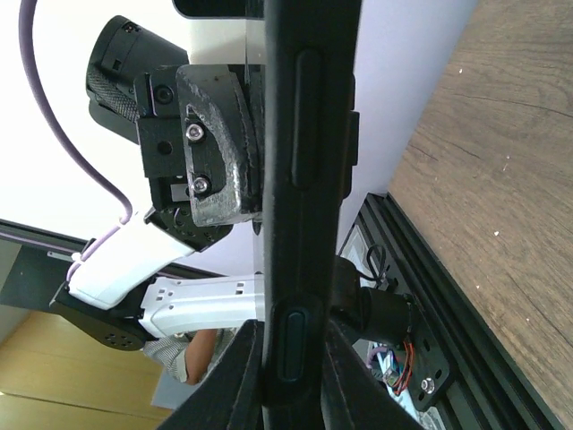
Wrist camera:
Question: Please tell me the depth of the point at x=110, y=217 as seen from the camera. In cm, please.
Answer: 70.6 cm

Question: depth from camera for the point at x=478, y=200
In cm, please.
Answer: 37.5 cm

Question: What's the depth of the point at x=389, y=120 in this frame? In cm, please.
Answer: 62.4 cm

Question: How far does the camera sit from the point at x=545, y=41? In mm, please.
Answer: 342 mm

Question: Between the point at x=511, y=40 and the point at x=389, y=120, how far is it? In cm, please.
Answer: 24.4 cm

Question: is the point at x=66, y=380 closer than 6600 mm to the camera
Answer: yes

